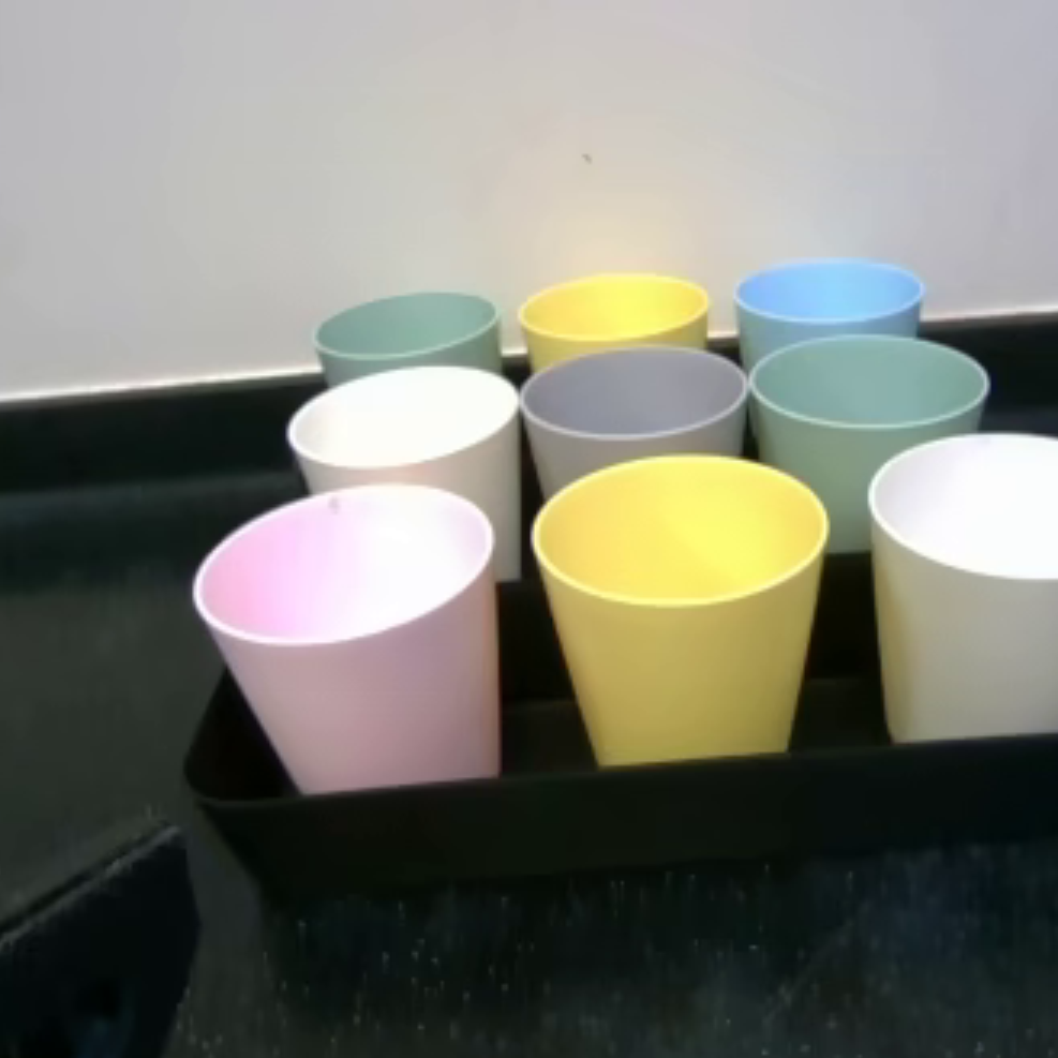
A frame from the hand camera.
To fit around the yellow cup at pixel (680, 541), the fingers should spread 6.6 cm.
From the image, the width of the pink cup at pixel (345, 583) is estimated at 6.6 cm.
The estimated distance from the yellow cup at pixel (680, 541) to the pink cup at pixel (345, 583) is 9.9 cm.
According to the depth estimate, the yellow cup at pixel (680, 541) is 31.3 cm from the camera.
